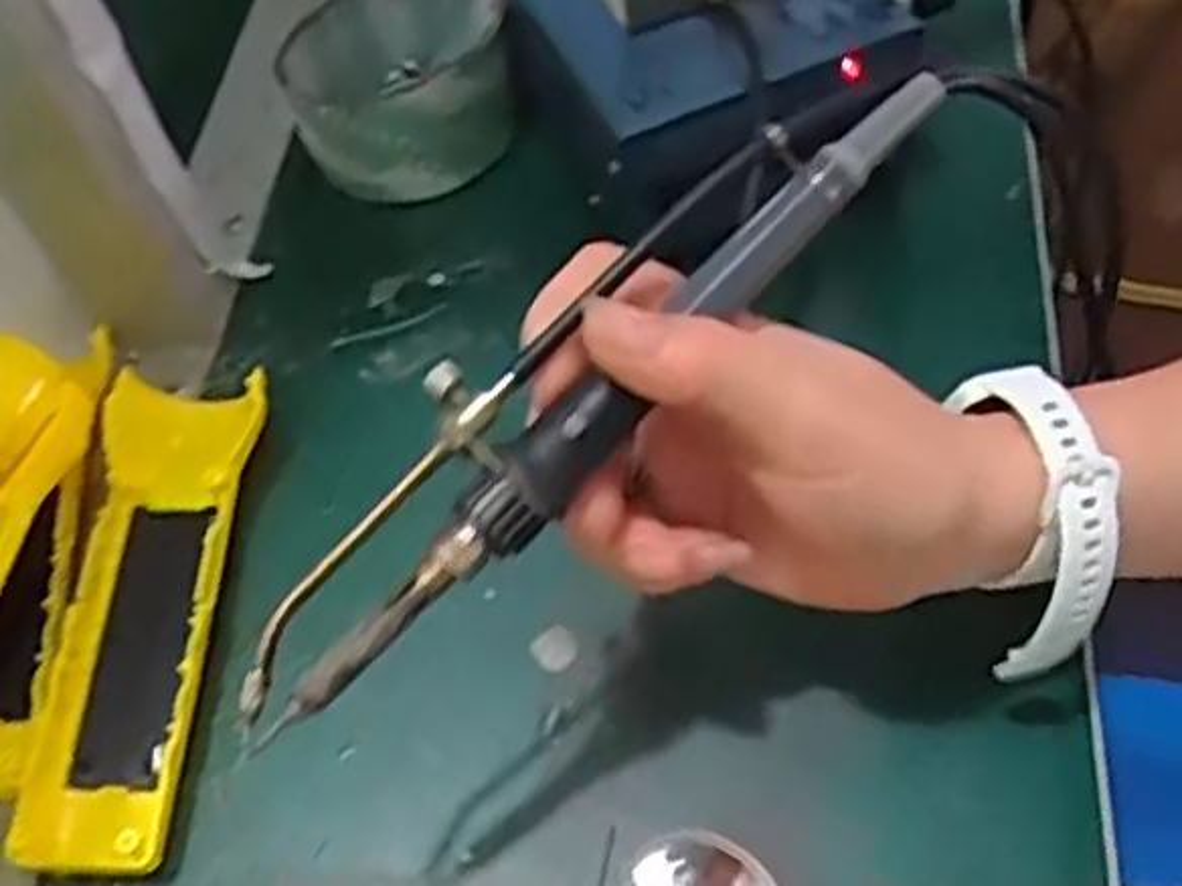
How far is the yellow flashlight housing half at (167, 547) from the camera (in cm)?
39.3
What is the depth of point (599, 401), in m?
0.273
